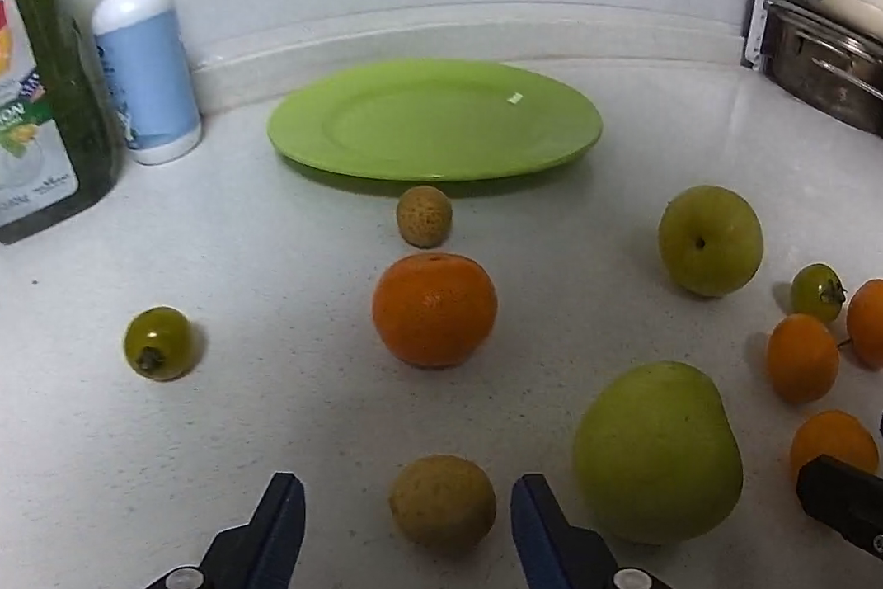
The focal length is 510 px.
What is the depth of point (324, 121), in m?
0.315
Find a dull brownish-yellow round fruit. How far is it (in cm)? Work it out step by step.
Location: (443, 497)
Edges: (393, 485), (494, 519)
Size in pixels = √((494 − 393)² + (519 − 485)²) = 107 px
True size ≈ 2.8 cm
Distance = focal length × true size / size in pixels = 510 × 2.8 / 107 = 13.3 cm
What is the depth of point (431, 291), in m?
0.159
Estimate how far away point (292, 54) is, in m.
0.370
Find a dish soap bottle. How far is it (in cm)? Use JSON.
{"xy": [135, 28], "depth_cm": 24.2}
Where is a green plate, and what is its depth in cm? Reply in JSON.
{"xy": [410, 120], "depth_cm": 32.2}
